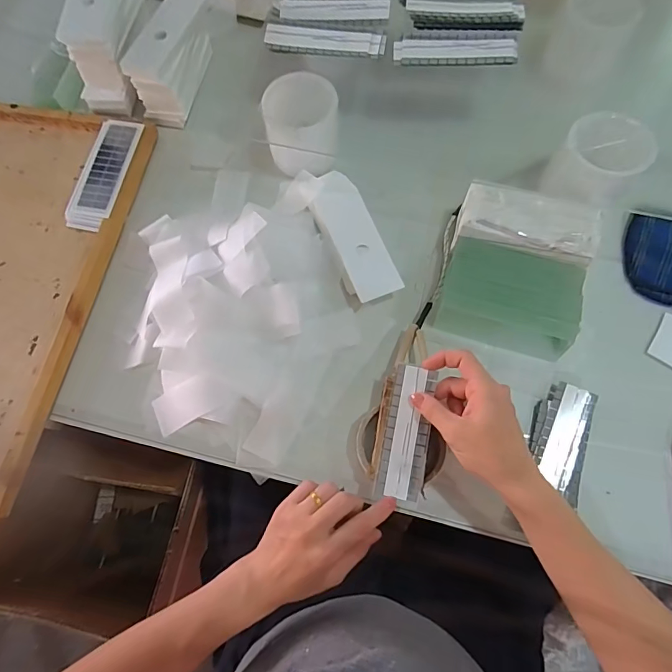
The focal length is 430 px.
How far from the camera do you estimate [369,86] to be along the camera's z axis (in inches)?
24.14

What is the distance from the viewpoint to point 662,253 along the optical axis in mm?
506

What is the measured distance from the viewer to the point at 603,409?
1.521 feet

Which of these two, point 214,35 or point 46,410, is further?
point 214,35

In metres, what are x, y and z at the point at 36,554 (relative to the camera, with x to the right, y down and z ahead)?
(-0.515, 0.376, 0.741)

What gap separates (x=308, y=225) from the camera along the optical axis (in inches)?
20.47

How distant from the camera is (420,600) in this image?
19.25 inches

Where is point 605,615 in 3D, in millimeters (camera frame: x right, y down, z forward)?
(201, 209, 322)

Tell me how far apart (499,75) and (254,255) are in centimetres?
45.7

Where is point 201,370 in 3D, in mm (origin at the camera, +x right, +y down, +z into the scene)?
(-141, 36, 451)

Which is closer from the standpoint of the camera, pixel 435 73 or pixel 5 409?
pixel 5 409

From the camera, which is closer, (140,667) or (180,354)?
(140,667)

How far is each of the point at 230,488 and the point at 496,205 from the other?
519mm

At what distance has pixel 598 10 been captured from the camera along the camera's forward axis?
1.768 ft

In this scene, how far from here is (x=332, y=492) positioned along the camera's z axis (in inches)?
15.44

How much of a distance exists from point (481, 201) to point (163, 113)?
43.2 centimetres

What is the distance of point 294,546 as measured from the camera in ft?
1.210

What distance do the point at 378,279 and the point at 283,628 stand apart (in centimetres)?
36.9

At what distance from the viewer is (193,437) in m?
0.459

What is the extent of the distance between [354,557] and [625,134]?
0.516 m

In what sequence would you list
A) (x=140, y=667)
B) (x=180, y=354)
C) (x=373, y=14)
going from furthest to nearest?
1. (x=373, y=14)
2. (x=180, y=354)
3. (x=140, y=667)

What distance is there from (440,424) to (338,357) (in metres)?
0.142

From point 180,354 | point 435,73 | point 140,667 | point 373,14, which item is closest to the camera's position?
point 140,667
